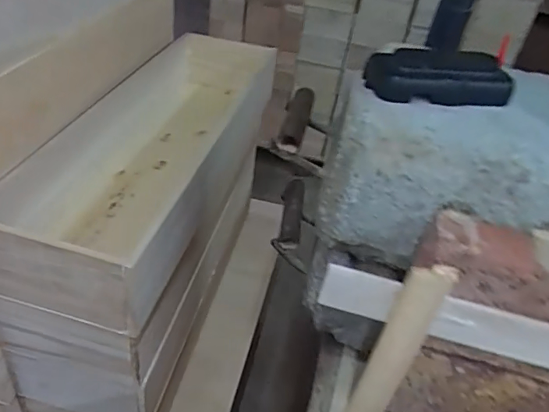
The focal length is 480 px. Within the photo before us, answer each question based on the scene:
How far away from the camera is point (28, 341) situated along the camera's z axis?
479 mm

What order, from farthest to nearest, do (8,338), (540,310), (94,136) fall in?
1. (94,136)
2. (8,338)
3. (540,310)

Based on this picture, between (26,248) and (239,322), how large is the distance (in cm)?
44.1

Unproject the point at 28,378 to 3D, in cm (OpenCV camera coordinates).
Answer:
(-28.1, 19.7, 52.6)

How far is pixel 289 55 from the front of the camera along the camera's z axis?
216.6 cm

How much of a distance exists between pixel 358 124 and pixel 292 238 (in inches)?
6.81

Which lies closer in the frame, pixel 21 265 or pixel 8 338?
pixel 21 265

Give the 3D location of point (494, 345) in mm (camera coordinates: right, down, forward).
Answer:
(158, 100, 354)

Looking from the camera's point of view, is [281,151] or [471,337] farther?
[281,151]

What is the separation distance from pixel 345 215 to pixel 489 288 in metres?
0.109

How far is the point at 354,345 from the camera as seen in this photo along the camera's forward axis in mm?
478

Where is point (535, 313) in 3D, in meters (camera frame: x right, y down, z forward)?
(0.178, 0.073, 0.339)

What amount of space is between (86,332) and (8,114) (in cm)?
21.7

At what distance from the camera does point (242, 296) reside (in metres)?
0.826

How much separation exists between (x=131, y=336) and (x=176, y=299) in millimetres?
116

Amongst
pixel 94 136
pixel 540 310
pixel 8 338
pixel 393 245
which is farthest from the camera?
pixel 94 136

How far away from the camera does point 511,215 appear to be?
0.339 metres

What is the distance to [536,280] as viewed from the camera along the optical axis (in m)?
0.321

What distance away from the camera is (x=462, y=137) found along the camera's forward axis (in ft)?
1.101

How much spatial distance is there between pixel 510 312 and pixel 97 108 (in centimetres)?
49.3

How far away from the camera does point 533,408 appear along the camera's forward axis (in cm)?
39.8

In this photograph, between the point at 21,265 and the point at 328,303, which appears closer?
the point at 328,303

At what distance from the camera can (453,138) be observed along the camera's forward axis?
13.18 inches
